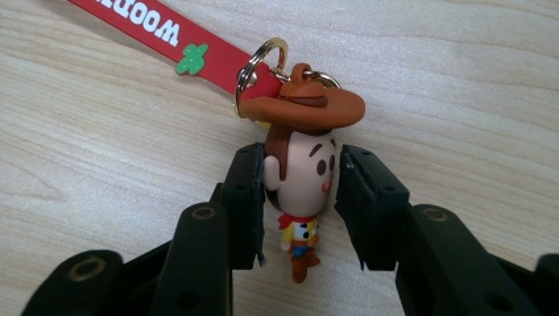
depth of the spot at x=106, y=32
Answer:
It's 4.5 inches away.
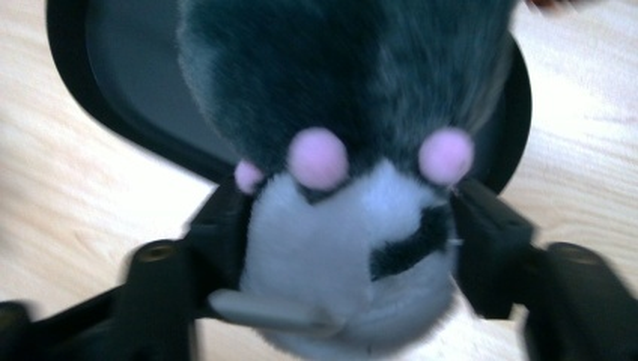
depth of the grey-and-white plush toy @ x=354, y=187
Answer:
It's 2.8 inches away.
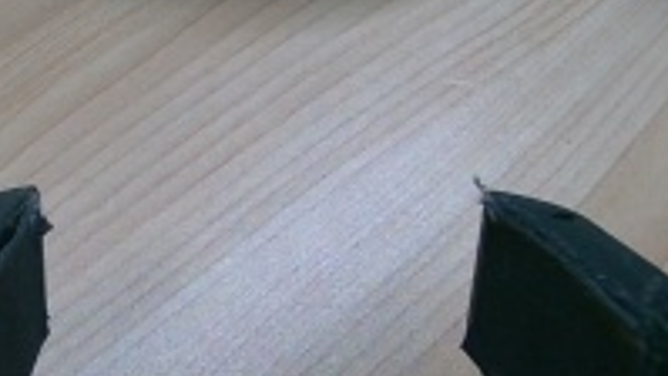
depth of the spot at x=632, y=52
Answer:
It's 8.1 inches away.
